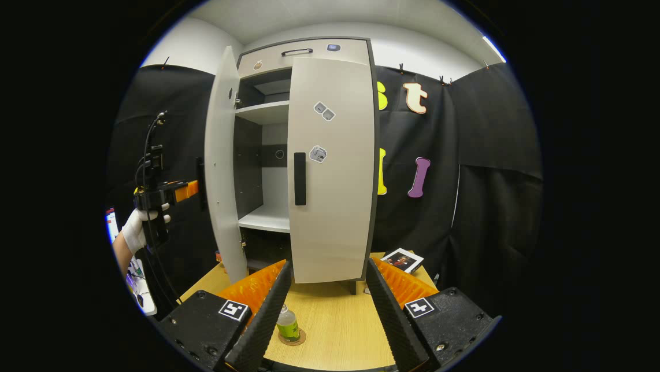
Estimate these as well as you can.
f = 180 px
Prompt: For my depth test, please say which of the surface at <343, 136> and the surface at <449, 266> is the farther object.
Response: That would be the surface at <449, 266>.

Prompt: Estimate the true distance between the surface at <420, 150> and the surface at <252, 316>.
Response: roughly 1.102 metres

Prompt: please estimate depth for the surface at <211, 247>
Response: 0.864 metres or so.

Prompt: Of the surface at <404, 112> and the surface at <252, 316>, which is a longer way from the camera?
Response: That's the surface at <404, 112>.

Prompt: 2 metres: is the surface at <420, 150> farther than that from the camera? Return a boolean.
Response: False

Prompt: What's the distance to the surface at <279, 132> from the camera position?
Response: I'd estimate 0.797 metres.

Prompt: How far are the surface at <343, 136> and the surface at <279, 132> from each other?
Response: Straight line: 0.458 metres.

